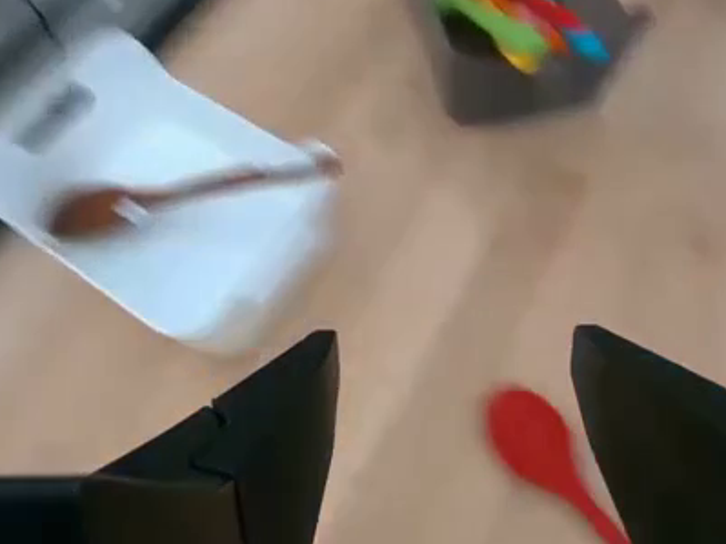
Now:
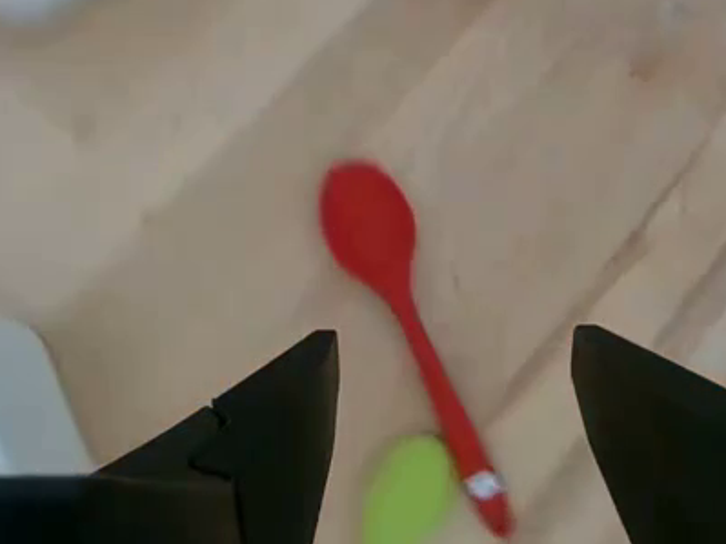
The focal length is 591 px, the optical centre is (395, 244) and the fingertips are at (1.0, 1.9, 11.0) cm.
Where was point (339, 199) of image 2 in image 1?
[500, 418]
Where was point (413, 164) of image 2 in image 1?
[548, 375]
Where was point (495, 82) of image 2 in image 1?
[590, 292]
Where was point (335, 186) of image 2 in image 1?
[494, 408]
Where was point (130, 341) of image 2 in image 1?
out of view
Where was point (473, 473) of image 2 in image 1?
out of view
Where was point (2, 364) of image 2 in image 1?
out of view
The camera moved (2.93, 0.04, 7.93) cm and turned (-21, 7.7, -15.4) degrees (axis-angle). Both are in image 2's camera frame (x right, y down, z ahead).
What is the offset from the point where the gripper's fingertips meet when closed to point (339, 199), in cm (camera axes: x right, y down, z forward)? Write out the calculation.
In image 1: (500, 418)
Lens distortion: small
With the camera's turn undone = (500, 418) rotated by (21, -7.7, 15.4) degrees = (398, 208)
Shift in x = 398 - 339 = 59 px
Pixels from centre = 398 - 395 = 3 px
Depth = (focal length · move right - pixels from centre · move ahead) / shift = (591 · 2.93 - 3 · 7.93) / 59 = (1731.63 - 23.79) / 59 = 1707.84 / 59 = 28.9 cm
Right of the camera = (x - centre x) · depth / focal length = (339 - 395) · 28.9 / 591 = -2.7 cm
Down from the camera = (y - centre y) · depth / focal length = (199 - 244) · 28.9 / 591 = -2.2 cm
Offset = (right, down, depth) - fingertips = (-2.7, -2.2, 28.9) - (1.0, 1.9, 11.0) = (-3.7, -4.1, 17.9) cm
Is that point where the fingertips would close? no
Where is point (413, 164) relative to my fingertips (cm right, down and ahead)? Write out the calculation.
In image 1: (548, 375)
Lens distortion: small
With the camera's turn undone = (548, 375) rotated by (21, -7.7, 15.4) degrees = (454, 181)
Shift in x = 454 - 413 = 41 px
Pixels from centre = 454 - 395 = 59 px
Depth = (focal length · move right - pixels from centre · move ahead) / shift = (591 · 2.93 - 59 · 7.93) / 41 = (1731.63 - 467.87) / 41 = 1263.76 / 41 = 30.8 cm
Right of the camera = (x - centre x) · depth / focal length = (413 - 395) · 30.8 / 591 = 0.9 cm
Down from the camera = (y - centre y) · depth / focal length = (164 - 244) · 30.8 / 591 = -4.2 cm
Offset = (right, down, depth) - fingertips = (0.9, -4.2, 30.8) - (1.0, 1.9, 11.0) = (-0.1, -6.1, 19.8) cm
Is that point where the fingertips would close? no
